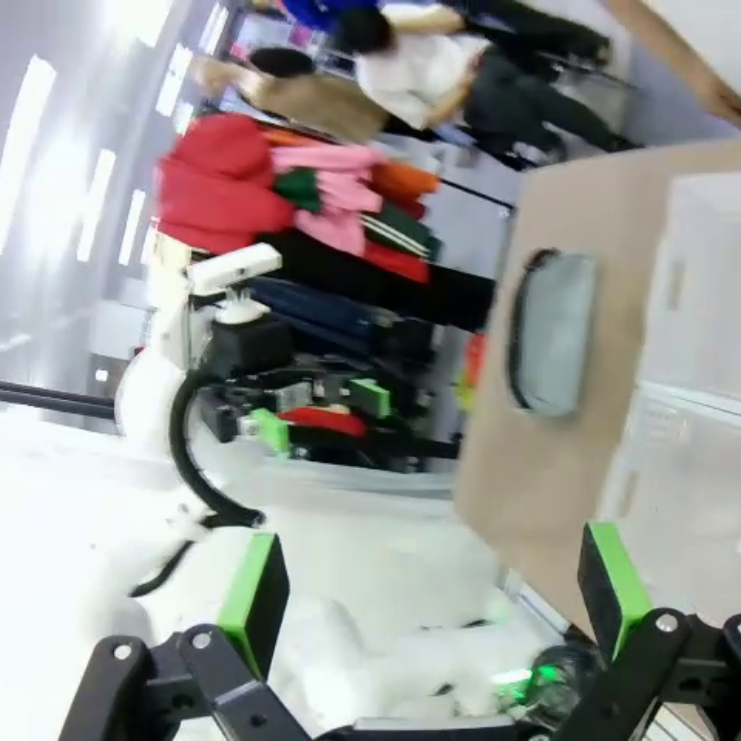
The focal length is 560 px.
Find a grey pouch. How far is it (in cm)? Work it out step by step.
Pixel: (554, 294)
Endpoints: (539, 413), (560, 251)
Size in the image = √((560 − 539)² + (413 − 251)²) = 163 px
Actual size ≈ 20.7 cm
Distance from the camera = focal length × actual size ÷ size in the image = 560 × 20.7 ÷ 163 = 71.1 cm
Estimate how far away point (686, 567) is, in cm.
50.0
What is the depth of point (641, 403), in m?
0.517
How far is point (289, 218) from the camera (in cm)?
162.2
